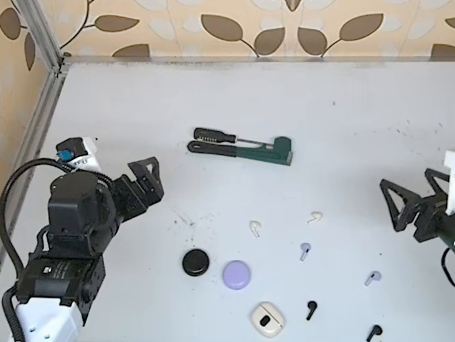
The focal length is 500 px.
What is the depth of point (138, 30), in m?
1.19
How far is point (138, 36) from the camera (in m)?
1.21
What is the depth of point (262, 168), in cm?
102.6
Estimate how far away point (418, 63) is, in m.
1.23
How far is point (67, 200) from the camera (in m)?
0.58
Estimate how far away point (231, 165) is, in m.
1.04
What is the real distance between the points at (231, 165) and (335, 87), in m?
0.35
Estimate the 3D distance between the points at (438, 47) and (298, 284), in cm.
68.9
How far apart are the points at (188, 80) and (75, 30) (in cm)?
29.7
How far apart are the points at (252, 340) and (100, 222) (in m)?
0.36
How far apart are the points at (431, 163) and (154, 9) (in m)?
0.70
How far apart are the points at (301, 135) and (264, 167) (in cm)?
11.5
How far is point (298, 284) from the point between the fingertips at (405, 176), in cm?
27.7
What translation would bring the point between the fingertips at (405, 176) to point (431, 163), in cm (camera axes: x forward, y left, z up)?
25.0, -12.8, -0.6
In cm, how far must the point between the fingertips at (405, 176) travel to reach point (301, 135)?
32.1
